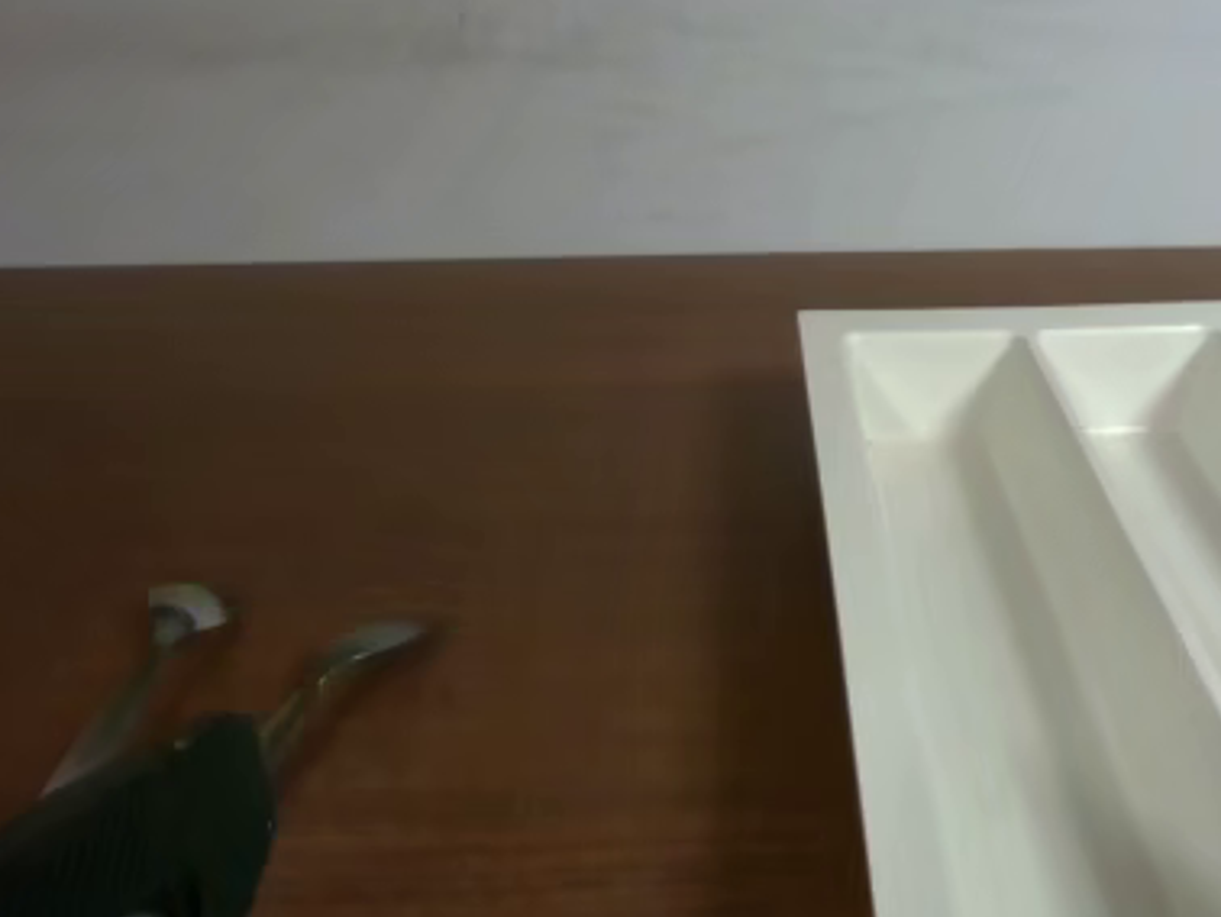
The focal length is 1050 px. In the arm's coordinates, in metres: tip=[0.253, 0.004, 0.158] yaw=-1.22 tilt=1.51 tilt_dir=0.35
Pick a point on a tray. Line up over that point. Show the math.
Tray: at (1132, 566)
Spot straight below the gripper: below the image
Gap right in the image ~ 0.107 m
Gap up in the image ~ 0.177 m
Image right, in the arm's axes = (cos(yaw), sin(yaw)) = (cos(-1.22), sin(-1.22)) = (0.344, -0.939)
Image up, in the arm's axes = (-sin(yaw), cos(yaw)) = (0.939, 0.344)
Move = gap right * image right + gap up * image up = 0.107 * (0.344, -0.939) + 0.177 * (0.939, 0.344) = (0.203, -0.040) m
New position = tip + move = (0.253, 0.004) + (0.203, -0.040) = (0.456, -0.036) m
Length of the move = sqrt(0.203**2 + (-0.040)**2) = 0.207 m
Lined up to begin with (within 0.02 m)? 0.207 >= 0.02, so no
